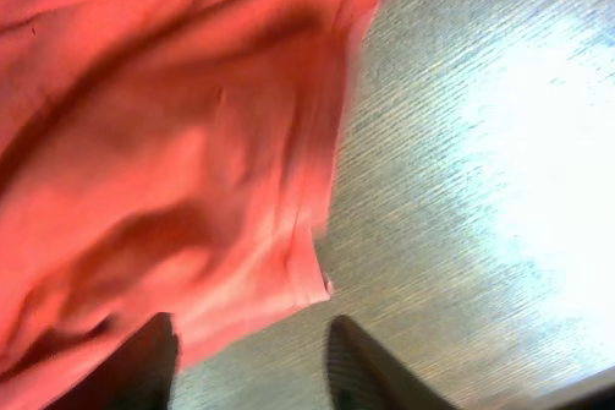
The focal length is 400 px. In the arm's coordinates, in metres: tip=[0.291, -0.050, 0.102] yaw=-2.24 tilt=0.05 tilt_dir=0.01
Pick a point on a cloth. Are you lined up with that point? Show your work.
Cloth: at (102, 104)
Going straight down, the gripper lands at: (257, 178)
Offset right in the image ≈ -0.074 m
Offset up in the image ≈ 0.035 m
Image right, in the arm's axes = (cos(yaw), sin(yaw)) = (cos(-2.24), sin(-2.24)) = (-0.620, -0.784)
Image up, in the arm's axes = (-sin(yaw), cos(yaw)) = (0.784, -0.620)
Move = offset right × image right + offset up × image up = -0.074 × (-0.620, -0.784) + 0.035 × (0.784, -0.620) = (0.073, 0.036) m
Target = tip + move = (0.291, -0.050) + (0.073, 0.036) = (0.364, -0.014) m
Length of the move = √(0.073² + 0.036²) = 0.081 m
Lined up (within 0.02 m)? 0.081 ≥ 0.02, so no
